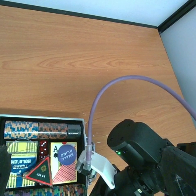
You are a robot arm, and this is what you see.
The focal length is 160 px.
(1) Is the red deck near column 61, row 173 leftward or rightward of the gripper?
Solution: left
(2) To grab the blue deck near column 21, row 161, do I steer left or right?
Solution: left
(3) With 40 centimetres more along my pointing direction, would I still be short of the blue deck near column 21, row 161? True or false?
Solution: false
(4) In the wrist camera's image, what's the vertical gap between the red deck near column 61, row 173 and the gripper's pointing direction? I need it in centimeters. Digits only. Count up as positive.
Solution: -23.9
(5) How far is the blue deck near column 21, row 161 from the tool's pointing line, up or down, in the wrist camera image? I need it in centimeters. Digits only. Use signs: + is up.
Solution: -19.1
